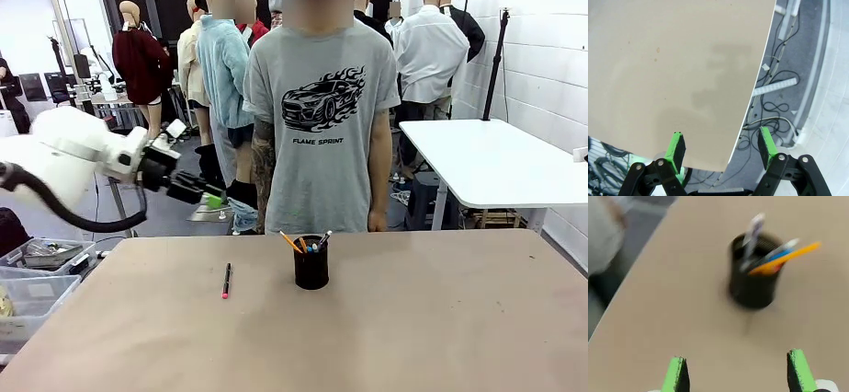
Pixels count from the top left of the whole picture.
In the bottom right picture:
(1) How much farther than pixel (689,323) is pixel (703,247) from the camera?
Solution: 8.7 cm
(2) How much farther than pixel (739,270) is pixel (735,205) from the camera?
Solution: 20.1 cm
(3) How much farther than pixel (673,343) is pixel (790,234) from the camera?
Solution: 13.4 cm
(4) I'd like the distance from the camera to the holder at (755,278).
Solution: 36.8 cm
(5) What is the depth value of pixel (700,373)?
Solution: 37.0 cm
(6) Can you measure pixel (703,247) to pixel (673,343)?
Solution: 19.6 cm
